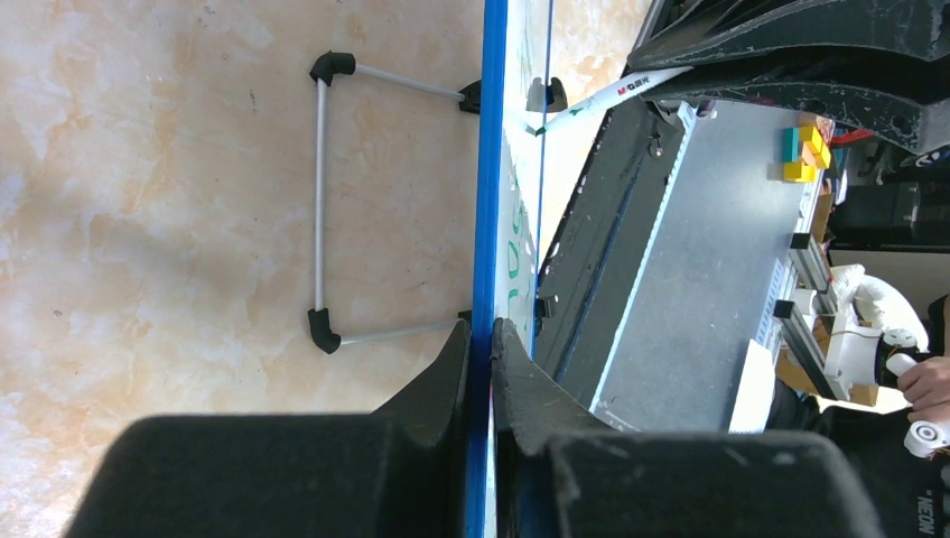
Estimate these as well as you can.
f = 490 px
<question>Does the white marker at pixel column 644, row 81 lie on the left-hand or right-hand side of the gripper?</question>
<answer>Right, no doubt.</answer>
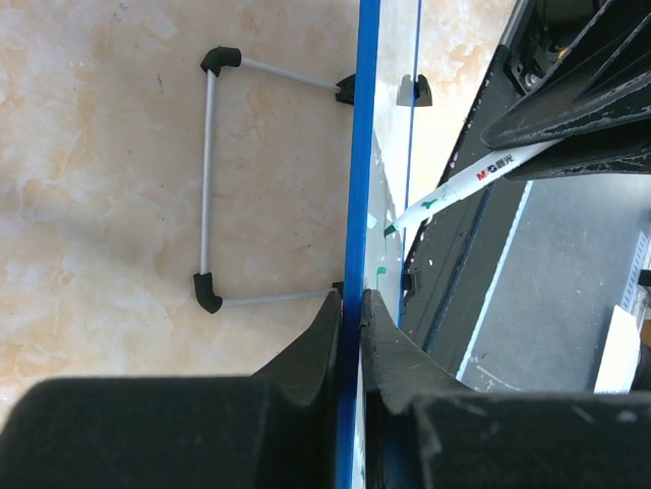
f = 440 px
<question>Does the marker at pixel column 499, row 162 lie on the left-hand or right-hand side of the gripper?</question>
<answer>Right, no doubt.</answer>
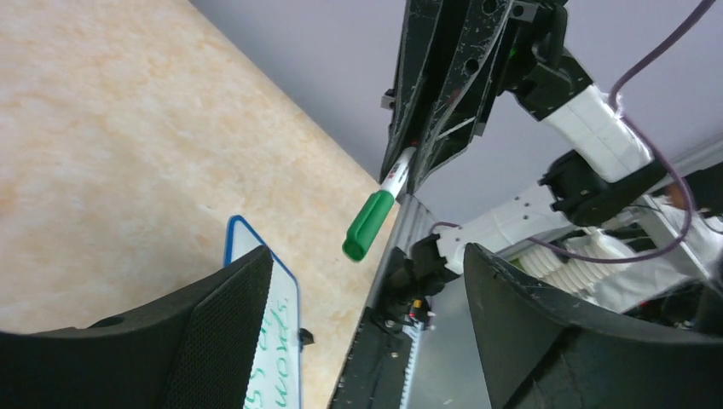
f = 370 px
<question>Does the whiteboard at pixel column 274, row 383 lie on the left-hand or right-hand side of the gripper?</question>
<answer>Left, no doubt.</answer>
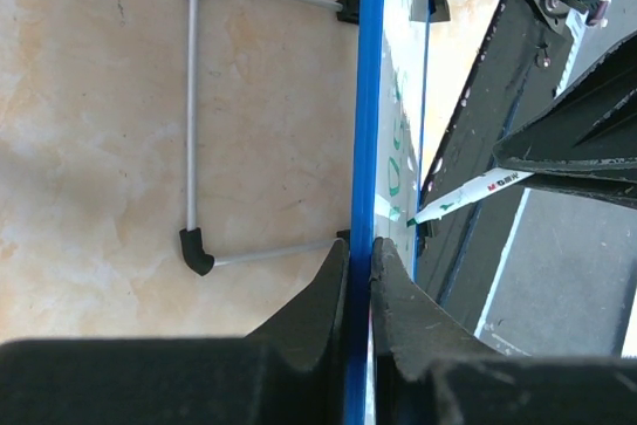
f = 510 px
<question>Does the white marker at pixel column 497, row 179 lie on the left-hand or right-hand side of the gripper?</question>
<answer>Right, no doubt.</answer>
